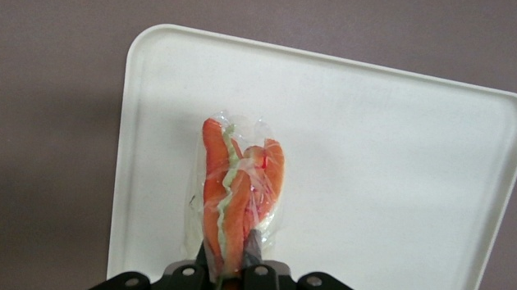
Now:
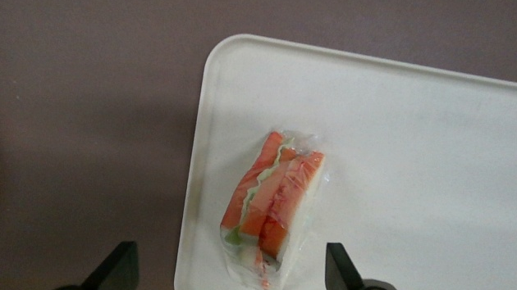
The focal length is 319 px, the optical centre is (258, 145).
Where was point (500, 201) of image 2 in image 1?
[409, 179]
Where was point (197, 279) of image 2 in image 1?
hidden
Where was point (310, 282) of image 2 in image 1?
hidden
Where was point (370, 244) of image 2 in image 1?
[299, 225]
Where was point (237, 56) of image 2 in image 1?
[162, 47]
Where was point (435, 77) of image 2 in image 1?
[351, 68]
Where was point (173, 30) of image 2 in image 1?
[91, 18]
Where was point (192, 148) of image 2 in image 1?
[119, 142]
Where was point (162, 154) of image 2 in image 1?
[86, 149]
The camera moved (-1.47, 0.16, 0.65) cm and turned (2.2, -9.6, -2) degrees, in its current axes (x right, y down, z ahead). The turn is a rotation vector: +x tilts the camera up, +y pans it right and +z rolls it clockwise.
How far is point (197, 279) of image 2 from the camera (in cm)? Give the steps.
Match in image 1: hidden, so can't triangulate
Depth by eye ≈ 31.2 cm
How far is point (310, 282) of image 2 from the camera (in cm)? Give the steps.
Match in image 1: hidden, so can't triangulate
Depth by eye ≈ 30.4 cm
